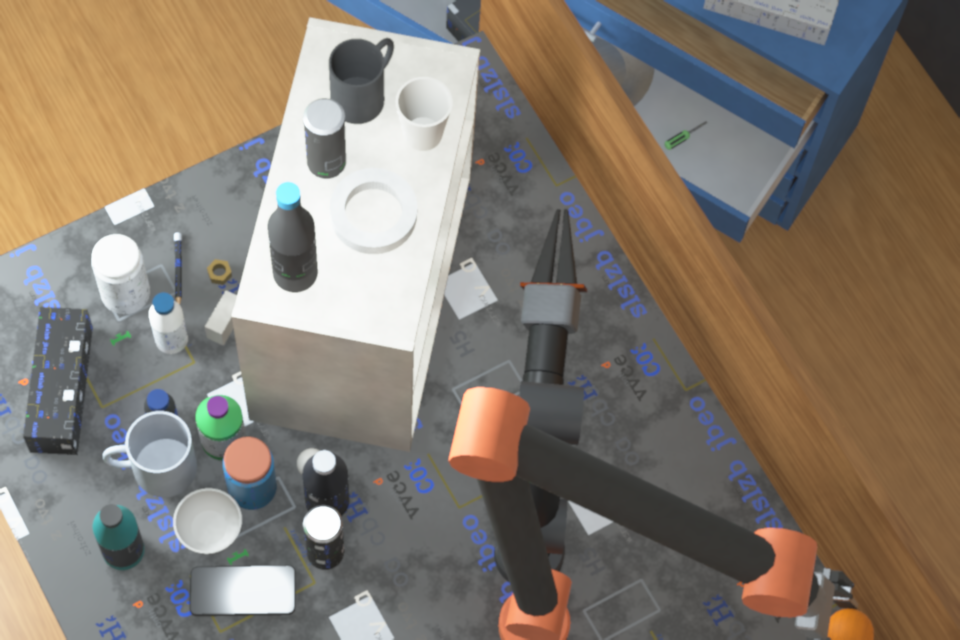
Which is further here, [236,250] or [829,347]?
[829,347]

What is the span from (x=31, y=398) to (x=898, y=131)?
181.4cm

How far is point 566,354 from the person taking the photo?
3310 millimetres

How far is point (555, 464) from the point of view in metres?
2.48

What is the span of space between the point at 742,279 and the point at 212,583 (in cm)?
85.0

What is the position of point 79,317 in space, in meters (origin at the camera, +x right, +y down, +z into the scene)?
(-0.575, -0.004, 3.232)

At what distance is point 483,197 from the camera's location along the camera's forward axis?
3407mm

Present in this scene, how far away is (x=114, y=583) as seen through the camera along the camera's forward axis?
3147 mm

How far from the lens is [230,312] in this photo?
10.727 ft

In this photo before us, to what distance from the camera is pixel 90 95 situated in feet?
13.71

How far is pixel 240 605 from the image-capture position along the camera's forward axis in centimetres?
313.3

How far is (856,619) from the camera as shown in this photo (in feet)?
9.33

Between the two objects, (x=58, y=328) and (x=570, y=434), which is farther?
(x=58, y=328)

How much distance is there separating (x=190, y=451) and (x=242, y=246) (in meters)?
0.38

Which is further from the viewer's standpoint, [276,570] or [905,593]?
[276,570]

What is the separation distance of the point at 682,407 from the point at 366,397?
497mm

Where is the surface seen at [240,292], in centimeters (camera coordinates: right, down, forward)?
(-31.1, -3.6, 291.7)
